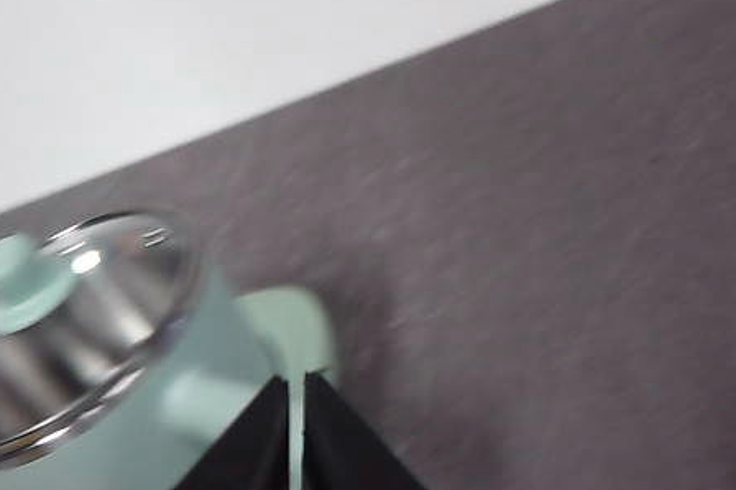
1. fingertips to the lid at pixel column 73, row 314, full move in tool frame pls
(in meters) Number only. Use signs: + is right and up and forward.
[-0.100, -0.088, 0.194]
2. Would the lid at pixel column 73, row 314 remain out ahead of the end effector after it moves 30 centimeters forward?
no
